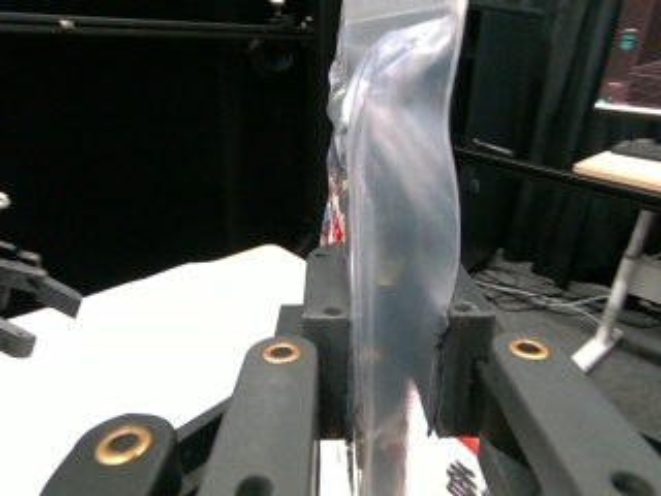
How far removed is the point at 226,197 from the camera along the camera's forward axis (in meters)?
1.556

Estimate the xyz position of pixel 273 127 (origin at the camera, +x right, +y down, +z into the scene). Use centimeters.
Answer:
(-20.0, -42.7, 159.0)

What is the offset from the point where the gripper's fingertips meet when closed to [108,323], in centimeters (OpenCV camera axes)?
(-30.9, 9.3, 49.2)

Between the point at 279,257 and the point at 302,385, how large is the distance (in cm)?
74.4

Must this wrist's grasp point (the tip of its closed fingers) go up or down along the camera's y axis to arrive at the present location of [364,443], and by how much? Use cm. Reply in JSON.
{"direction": "down", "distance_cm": 2.7}

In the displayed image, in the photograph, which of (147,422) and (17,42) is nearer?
(147,422)

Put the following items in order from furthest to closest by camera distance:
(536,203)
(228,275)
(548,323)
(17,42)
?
(536,203)
(548,323)
(17,42)
(228,275)

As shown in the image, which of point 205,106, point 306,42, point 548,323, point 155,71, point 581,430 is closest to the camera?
point 581,430

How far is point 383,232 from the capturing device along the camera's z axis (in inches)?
2.88

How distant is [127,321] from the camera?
23.98 inches

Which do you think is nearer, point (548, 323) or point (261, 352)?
point (261, 352)

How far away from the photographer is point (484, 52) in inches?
58.88

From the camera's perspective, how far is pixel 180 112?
1.353 metres

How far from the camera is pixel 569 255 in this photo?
203.9cm

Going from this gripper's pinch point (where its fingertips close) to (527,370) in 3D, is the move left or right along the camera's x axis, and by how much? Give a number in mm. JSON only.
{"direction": "right", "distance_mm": 20}

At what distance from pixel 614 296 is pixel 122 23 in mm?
1769

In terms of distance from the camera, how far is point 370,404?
80mm

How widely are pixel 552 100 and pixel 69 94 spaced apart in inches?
71.72

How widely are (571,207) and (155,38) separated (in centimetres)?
175.6

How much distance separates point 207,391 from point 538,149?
76.95 inches

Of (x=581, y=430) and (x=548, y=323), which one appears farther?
(x=548, y=323)

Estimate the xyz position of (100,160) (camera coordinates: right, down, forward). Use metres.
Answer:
(-0.636, -0.242, 1.244)

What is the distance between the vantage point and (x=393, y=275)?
2.95 inches

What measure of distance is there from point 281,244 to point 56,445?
4.521ft

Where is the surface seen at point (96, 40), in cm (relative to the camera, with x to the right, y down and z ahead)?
(-60.0, -53.2, 115.3)

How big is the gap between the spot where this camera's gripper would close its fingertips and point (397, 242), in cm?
4.0

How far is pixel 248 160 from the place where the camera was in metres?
1.568
